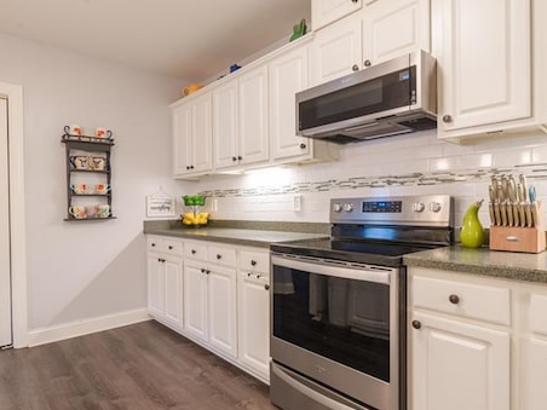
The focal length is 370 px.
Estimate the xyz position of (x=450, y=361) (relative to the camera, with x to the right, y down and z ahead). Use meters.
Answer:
(0.66, 0.59, 1.41)

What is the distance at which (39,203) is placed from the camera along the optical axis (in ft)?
10.0

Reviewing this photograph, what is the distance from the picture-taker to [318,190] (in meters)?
2.72

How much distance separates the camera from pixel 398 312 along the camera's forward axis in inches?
59.9

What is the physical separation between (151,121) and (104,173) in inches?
28.7

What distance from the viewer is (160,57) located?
3.39 m

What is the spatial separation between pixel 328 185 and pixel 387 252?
1017mm

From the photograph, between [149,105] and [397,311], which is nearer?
[397,311]

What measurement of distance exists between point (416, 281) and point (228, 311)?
1.39 meters

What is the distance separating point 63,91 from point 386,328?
3.19 m

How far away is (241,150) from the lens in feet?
9.55

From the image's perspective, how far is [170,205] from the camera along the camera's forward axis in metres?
3.84

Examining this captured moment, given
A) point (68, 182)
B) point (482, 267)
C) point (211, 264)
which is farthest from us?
point (68, 182)

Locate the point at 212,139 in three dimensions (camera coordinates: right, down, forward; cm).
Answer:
(-54, -57, 324)

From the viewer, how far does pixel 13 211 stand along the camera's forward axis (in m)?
2.93

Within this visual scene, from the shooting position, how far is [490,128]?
1.63 m

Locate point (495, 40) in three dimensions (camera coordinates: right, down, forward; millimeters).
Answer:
(928, -688, 1588)

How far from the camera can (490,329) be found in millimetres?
1313

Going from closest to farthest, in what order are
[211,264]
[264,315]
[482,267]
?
[482,267], [264,315], [211,264]

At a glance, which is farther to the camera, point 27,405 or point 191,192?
point 191,192

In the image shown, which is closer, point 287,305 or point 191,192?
point 287,305

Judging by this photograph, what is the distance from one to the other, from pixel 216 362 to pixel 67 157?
2112mm

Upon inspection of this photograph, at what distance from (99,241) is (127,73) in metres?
1.63
